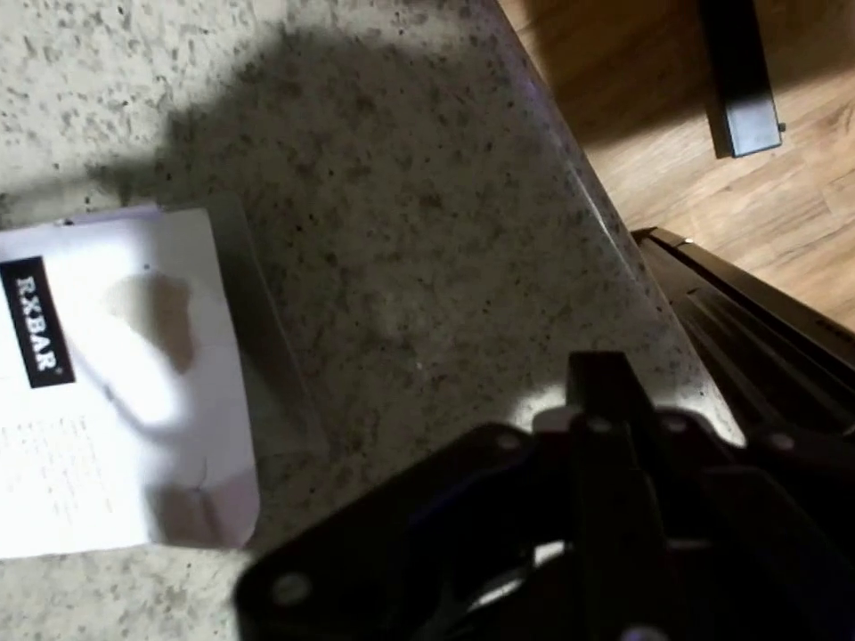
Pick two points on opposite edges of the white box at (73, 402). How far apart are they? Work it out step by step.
Real size ≈ 12.7 cm
Endpoints: (62, 221), (82, 551)
Apparent size = sqrt((82 - 62)^2 + (551 - 221)^2) = 331 px
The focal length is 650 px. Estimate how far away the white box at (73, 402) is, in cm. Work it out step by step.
Distance from the camera = focal length * real size / apparent size = 650 * 12.7 / 331 = 24.9 cm
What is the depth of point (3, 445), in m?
0.247
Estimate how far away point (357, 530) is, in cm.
9.6
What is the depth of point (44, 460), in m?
0.246
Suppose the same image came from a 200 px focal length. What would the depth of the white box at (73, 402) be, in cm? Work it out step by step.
Distance from the camera = focal length * real size / apparent size = 200 * 12.7 / 331 = 7.7 cm
